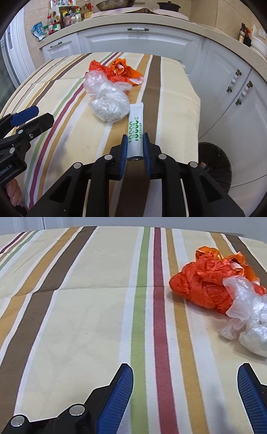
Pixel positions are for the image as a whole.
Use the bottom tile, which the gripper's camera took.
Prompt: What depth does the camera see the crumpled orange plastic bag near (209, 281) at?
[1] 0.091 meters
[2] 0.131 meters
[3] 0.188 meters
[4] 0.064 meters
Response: [3]

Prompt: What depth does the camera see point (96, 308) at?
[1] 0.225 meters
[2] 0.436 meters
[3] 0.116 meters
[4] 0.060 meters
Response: [1]

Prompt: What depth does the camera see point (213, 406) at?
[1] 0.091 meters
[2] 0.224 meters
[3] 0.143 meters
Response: [3]

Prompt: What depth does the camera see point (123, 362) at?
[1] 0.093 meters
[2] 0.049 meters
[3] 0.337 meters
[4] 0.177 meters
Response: [4]

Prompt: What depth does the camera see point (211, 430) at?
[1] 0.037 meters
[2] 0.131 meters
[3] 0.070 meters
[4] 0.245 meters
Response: [2]

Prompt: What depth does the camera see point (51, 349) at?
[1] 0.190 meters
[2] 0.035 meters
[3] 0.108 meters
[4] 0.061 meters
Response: [1]

